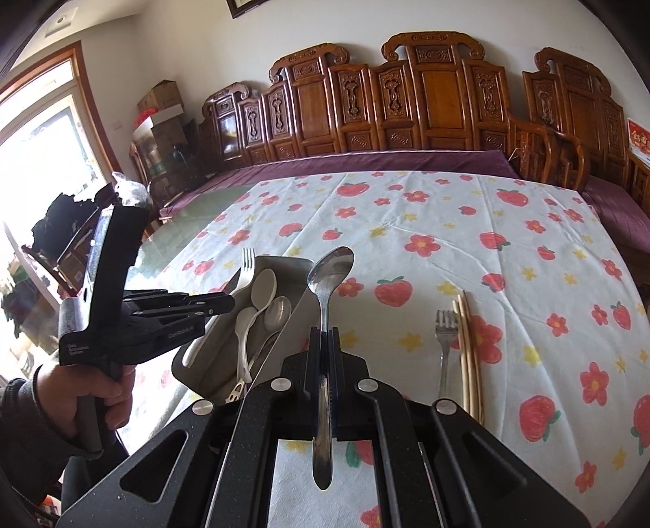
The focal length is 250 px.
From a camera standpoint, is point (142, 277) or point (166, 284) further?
point (142, 277)

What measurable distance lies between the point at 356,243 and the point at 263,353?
23.0 centimetres

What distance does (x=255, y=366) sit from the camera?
0.276 m

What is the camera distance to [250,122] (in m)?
1.400

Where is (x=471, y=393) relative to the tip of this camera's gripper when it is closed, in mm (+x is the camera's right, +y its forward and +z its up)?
(140, 60, -78)

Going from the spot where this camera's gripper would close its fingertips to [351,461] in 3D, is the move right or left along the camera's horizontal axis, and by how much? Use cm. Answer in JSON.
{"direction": "right", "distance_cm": 2.4}

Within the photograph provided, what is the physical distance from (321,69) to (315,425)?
1508 mm

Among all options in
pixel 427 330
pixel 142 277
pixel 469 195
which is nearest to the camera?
pixel 427 330

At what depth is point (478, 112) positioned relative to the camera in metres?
0.816

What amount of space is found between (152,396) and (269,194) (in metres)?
0.596

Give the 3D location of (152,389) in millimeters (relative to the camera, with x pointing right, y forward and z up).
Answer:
(-253, 277, -170)

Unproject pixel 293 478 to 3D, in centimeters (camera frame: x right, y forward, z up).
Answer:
(-2.8, 17.3, -18.9)

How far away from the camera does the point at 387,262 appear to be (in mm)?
360

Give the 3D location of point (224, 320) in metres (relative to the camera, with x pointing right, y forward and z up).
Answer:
(-0.136, 0.318, -0.063)

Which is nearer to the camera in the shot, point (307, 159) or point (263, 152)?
point (307, 159)

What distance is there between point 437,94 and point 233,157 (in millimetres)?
1405

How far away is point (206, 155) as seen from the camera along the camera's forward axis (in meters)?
1.706

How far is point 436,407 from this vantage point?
0.064 meters

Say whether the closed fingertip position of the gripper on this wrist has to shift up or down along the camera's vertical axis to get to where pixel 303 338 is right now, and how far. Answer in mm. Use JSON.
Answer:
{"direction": "down", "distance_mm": 36}

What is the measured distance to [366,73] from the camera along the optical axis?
957mm

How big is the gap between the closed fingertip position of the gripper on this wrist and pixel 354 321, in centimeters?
17.3

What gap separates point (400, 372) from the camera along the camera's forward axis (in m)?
0.234

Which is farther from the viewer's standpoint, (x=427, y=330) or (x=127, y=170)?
(x=127, y=170)

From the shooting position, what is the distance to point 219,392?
262 mm

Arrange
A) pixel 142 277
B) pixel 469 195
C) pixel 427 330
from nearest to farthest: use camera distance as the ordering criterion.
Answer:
pixel 427 330, pixel 469 195, pixel 142 277

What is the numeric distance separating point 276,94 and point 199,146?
2.857 ft

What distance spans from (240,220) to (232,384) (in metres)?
0.443
